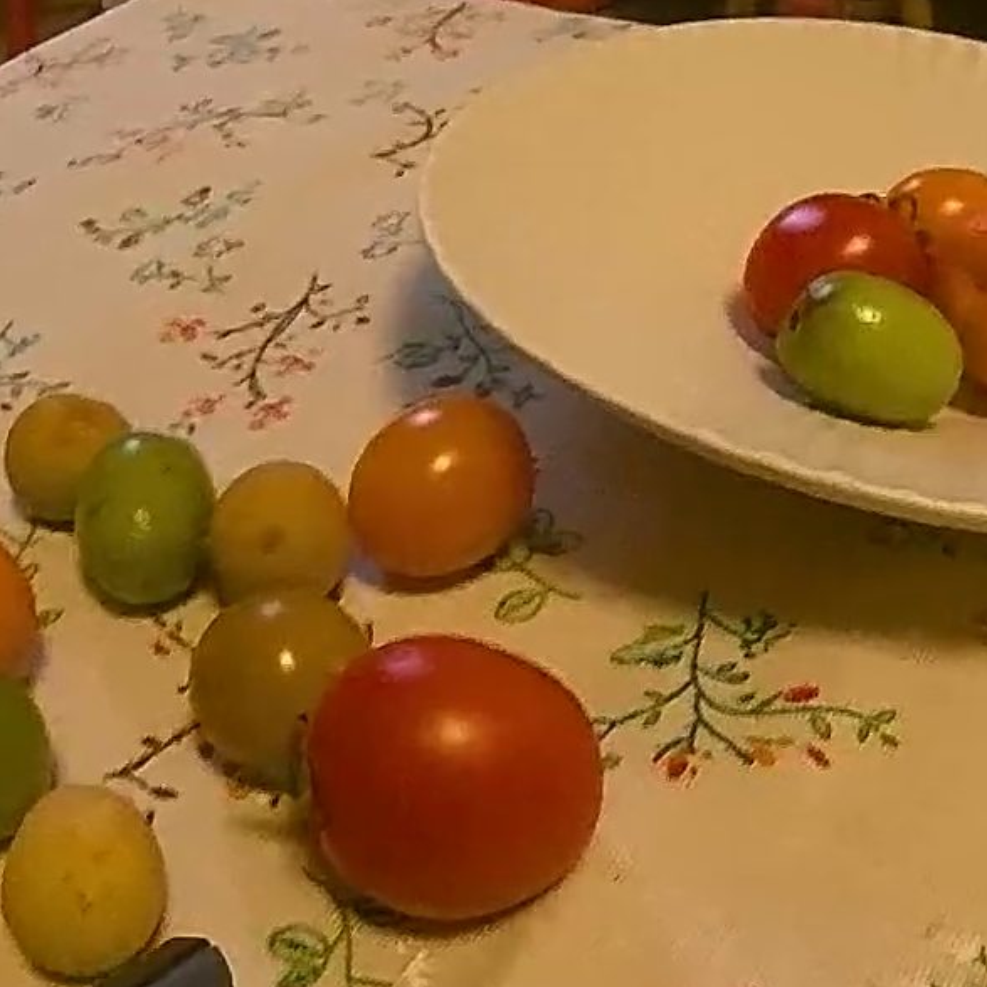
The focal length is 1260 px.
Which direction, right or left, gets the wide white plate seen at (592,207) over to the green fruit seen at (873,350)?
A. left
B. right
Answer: B. right
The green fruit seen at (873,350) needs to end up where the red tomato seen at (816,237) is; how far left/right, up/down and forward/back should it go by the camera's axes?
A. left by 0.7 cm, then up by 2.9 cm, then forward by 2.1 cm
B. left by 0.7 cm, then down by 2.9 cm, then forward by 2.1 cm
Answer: A. left by 0.7 cm, then up by 2.9 cm, then forward by 2.1 cm
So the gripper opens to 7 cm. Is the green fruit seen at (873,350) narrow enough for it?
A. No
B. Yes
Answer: B. Yes
